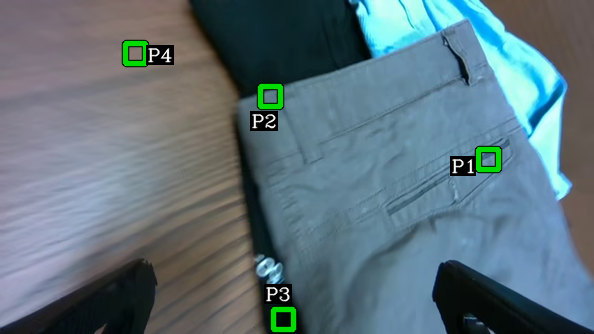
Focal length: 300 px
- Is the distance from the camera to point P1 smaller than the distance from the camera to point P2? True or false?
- False.
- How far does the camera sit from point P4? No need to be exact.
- Approximately 0.18 meters.
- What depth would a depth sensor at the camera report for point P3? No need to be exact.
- Approximately 0.18 meters.
